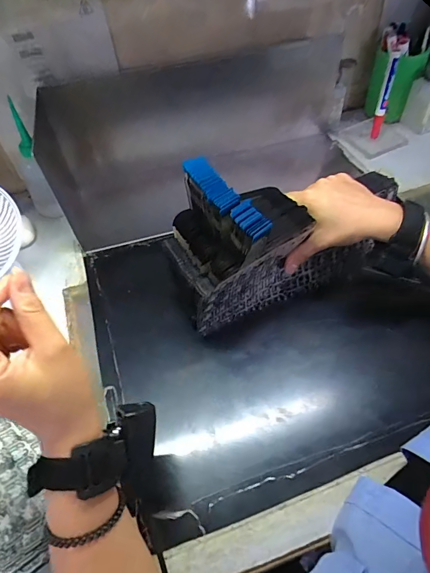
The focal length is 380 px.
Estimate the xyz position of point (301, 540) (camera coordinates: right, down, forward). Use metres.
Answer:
(0.077, 0.227, 0.340)

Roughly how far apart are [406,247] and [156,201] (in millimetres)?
384

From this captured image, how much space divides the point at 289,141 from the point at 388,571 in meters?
0.648

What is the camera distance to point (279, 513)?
354 mm

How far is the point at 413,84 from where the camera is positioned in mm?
626

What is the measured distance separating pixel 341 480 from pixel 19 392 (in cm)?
30.0

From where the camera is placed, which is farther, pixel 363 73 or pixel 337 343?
pixel 363 73

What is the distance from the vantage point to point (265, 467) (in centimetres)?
37.7

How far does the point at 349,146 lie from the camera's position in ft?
2.185

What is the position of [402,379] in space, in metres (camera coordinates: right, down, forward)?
(0.206, 0.102, 0.419)

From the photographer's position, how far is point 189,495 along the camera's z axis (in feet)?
1.196

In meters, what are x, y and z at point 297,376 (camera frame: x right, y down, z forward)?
(0.094, 0.103, 0.438)

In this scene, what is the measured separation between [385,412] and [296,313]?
5.84 inches

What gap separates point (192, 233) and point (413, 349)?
0.938 feet

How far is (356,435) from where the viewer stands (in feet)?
1.272

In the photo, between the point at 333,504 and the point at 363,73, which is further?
the point at 363,73

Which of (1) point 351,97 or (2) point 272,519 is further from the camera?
(1) point 351,97

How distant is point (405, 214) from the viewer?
0.403 m

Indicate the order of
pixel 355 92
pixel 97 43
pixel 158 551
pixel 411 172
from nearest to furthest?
pixel 158 551 → pixel 97 43 → pixel 411 172 → pixel 355 92

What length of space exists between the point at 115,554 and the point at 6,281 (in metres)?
0.247

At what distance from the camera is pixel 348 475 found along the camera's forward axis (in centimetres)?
36.9

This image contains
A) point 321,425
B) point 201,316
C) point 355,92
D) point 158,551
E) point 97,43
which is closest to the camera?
point 158,551

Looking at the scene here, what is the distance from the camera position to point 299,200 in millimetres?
421
